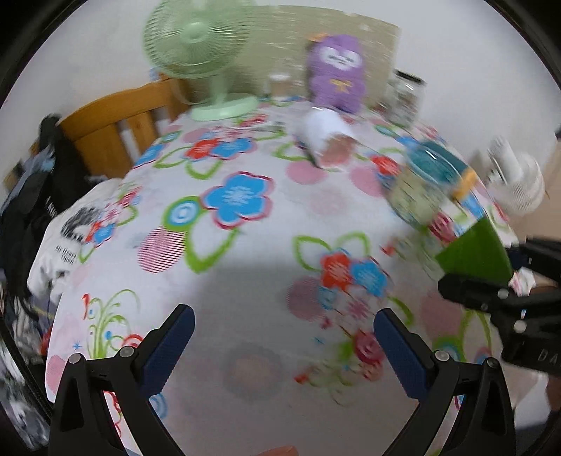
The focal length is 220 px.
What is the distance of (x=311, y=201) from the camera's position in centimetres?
24.2

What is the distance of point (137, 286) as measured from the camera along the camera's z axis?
0.176 metres

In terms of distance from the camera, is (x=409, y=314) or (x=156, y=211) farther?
(x=156, y=211)

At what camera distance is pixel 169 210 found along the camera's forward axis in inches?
9.26

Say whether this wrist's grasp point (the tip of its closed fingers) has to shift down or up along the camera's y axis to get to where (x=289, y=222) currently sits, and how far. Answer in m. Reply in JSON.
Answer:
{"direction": "up", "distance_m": 0.058}

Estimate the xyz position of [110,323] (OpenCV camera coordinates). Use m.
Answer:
(-0.168, 0.077, 0.150)

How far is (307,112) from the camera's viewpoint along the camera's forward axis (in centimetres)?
42.0

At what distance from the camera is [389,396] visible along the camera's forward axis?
0.122 metres

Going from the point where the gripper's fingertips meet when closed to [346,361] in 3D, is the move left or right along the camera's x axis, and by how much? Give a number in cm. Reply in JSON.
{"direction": "right", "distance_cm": 4.9}

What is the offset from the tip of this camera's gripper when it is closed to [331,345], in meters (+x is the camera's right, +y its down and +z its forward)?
(0.038, 0.043, 0.020)

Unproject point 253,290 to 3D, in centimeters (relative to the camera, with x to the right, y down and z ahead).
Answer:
(-2.5, 3.9, 17.9)

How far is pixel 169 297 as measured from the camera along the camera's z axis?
17.2 centimetres

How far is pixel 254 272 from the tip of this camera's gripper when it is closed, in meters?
0.064

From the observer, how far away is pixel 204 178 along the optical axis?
10.66 inches

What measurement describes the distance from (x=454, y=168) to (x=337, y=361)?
0.242 meters

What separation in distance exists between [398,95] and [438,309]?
18.58 inches

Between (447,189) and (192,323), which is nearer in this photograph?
(192,323)

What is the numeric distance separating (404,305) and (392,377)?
0.067 m

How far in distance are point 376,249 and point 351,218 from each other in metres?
0.045

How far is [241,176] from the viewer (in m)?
0.270

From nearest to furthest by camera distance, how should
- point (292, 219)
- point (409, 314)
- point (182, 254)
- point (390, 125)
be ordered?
1. point (409, 314)
2. point (182, 254)
3. point (292, 219)
4. point (390, 125)

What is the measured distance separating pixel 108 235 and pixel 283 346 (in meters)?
0.251

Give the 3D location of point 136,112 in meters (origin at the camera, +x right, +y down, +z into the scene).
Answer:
(-0.455, -0.414, 0.459)

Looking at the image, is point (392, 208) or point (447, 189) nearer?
point (447, 189)

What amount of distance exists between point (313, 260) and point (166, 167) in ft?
0.893

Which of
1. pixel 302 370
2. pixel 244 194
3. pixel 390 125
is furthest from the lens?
pixel 390 125

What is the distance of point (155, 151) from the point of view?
33.2cm
